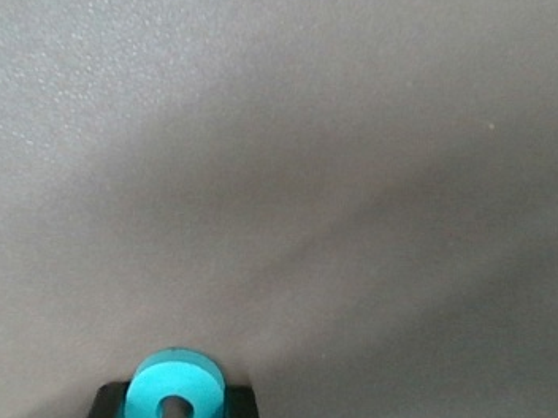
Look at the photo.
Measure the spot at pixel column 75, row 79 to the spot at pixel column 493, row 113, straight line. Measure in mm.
Roughly 99mm.
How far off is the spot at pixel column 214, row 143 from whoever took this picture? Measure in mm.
I'd estimate 146mm.
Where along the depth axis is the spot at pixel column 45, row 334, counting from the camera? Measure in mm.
Depth: 152mm.
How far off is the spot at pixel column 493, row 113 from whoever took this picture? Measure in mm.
Roughly 149mm.
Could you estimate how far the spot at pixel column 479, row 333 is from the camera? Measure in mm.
That's 159mm.
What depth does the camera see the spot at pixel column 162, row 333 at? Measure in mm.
Looks like 153mm.
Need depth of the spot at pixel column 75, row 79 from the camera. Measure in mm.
Its depth is about 142mm.
